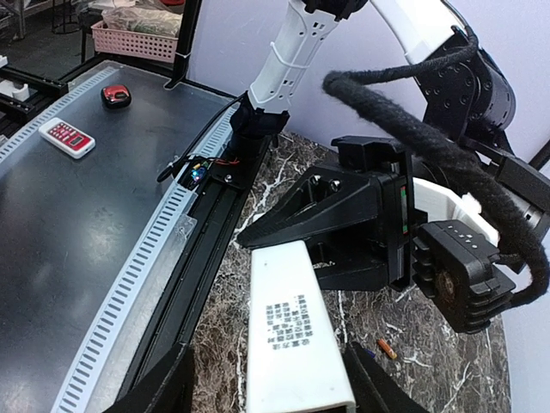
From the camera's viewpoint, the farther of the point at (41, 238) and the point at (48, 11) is the point at (48, 11).
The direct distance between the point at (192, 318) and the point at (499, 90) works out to 41.1 cm.
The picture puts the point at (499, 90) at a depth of 14.9 cm.
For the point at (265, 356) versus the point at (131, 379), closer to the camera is the point at (265, 356).
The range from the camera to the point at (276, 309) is 10.2 cm.
